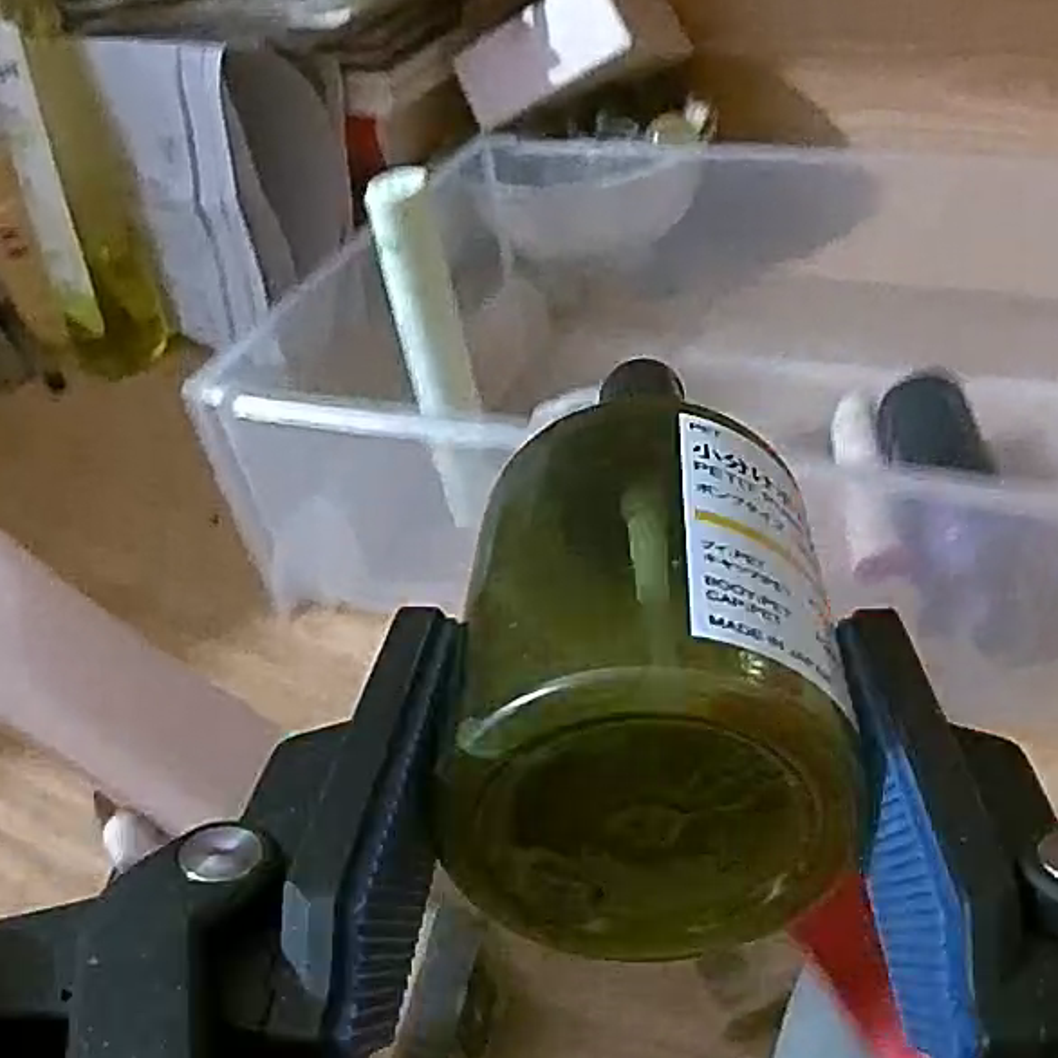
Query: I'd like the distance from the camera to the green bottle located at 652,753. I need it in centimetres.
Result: approx. 9.2 cm
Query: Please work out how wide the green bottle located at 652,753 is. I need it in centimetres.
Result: approx. 3.6 cm
